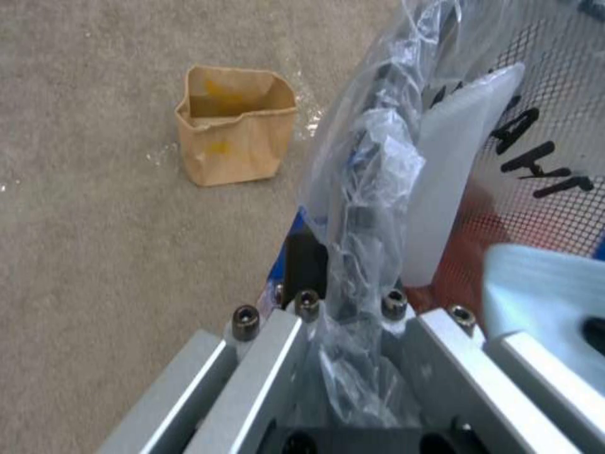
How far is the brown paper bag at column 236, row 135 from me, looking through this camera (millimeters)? Approximately 443mm.
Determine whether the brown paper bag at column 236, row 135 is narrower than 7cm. no
